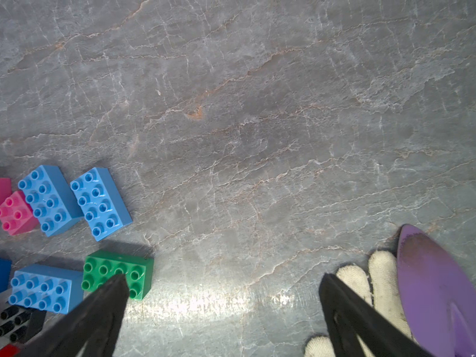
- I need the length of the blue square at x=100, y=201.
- Around 63 millimeters long.
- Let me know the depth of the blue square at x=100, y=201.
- I'd estimate 203 millimeters.
